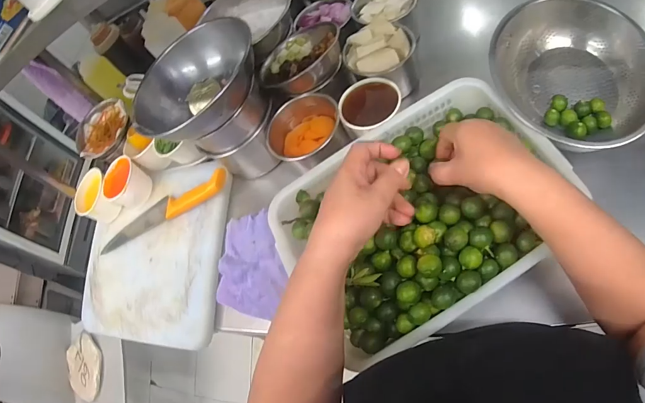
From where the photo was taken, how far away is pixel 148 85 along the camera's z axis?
57.3cm

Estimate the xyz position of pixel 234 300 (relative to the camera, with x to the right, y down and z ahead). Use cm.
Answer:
(-14.5, 15.6, 59.9)

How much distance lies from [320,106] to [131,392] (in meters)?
1.832

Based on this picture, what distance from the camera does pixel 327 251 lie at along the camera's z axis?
0.335 metres

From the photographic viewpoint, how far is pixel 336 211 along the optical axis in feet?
1.114

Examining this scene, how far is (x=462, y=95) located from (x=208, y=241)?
0.468 metres

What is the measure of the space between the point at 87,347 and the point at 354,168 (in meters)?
1.430

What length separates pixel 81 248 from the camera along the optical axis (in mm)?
1437

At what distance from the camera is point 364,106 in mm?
684

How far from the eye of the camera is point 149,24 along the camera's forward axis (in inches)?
26.18

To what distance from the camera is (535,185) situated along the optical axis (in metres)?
0.311

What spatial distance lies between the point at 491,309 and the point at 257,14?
0.653 m

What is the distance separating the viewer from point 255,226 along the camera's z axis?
63.9cm

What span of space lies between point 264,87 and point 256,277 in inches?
12.01

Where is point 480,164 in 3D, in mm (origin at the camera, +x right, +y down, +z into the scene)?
(147, -36, 342)

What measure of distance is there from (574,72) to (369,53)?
1.076 feet

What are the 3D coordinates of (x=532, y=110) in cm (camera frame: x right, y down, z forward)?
(30.0, -13.7, 49.6)

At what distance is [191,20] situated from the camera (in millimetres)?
679
